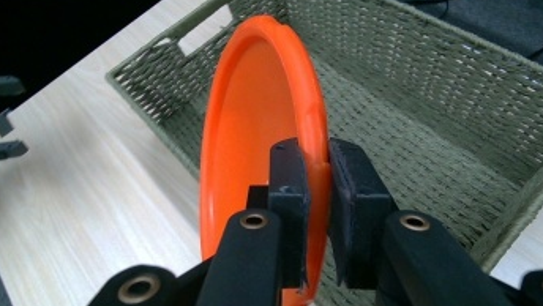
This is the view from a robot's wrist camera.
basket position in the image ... (452, 84)
